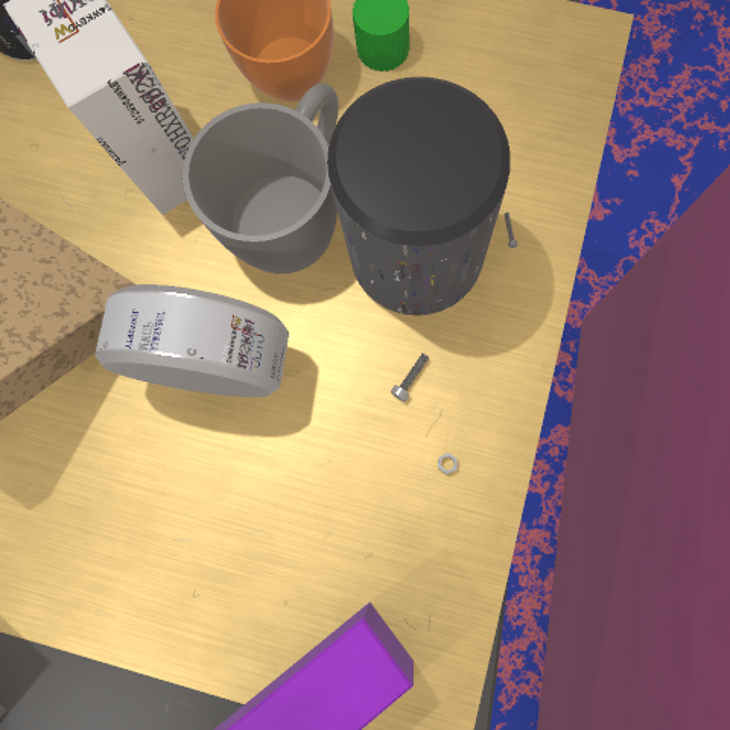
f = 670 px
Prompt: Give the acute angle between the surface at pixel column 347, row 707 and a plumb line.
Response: Roughly 90 deg.

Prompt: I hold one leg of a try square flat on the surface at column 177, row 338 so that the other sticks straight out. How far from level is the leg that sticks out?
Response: Roughly 81 deg.

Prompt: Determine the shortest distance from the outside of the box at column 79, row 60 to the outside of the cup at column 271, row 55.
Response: Roughly 4.0 cm.

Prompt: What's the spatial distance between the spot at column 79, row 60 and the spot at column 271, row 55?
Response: Roughly 14.0 cm.

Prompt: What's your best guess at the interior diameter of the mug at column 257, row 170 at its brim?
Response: Roughly 6.5 cm.

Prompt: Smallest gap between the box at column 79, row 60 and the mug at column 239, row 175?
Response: Roughly 1.1 cm.

